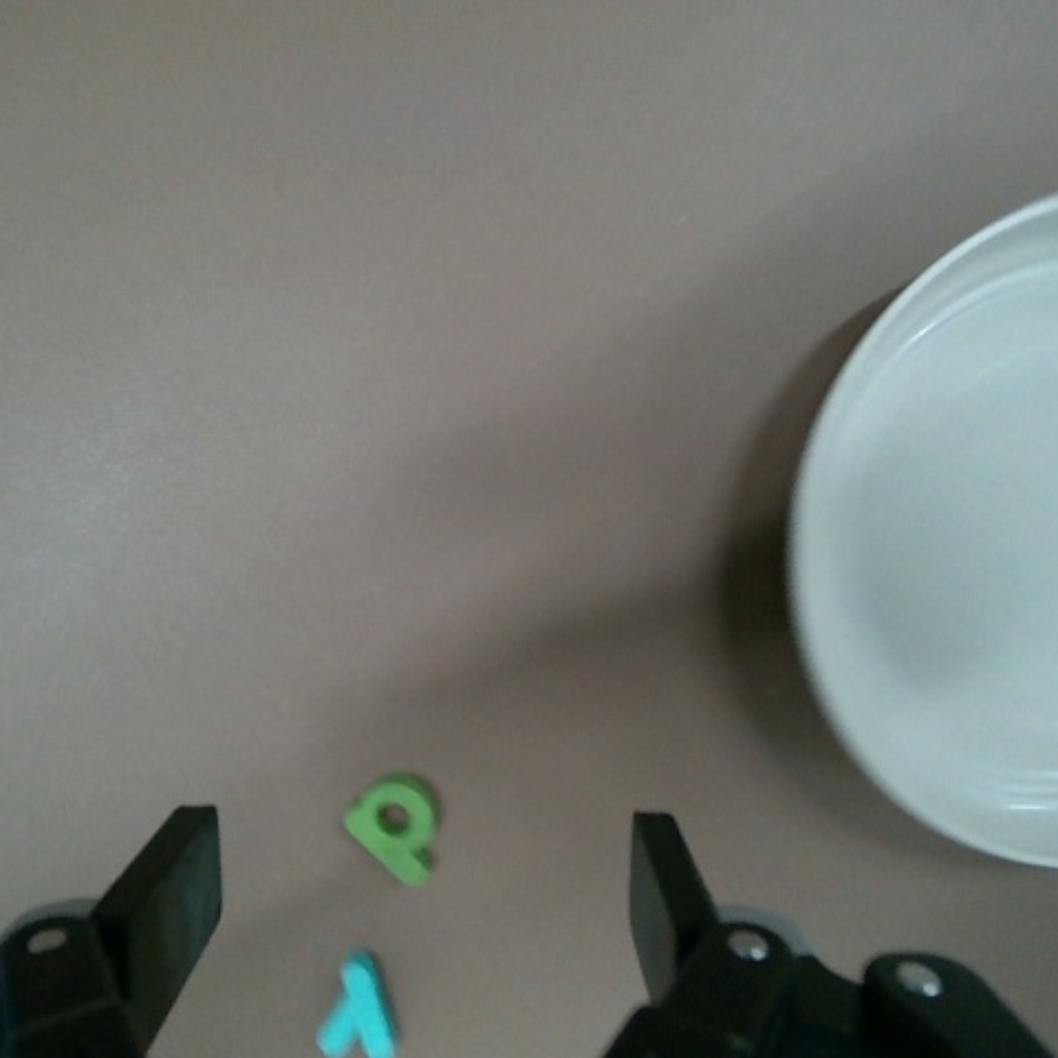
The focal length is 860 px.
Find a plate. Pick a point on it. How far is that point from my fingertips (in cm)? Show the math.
Where the fingertips would meet: pixel (432, 843), depth: about 16.4 cm
Plate: pixel (990, 508), depth: about 26.0 cm
Ahead = object depth - fingertip depth = 26.0 - 16.4 = 9.6 cm
Right of the fingertips: about 16.5 cm
Down from the fingertips: about -6.7 cm
Distance = sqrt(ahead^2 + right^2 + down^2) = sqrt(9.6^2 + 16.5^2 + (-6.7)^2) = 20.2 cm
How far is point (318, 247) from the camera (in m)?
0.25
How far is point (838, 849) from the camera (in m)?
0.28
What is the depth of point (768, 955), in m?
0.11
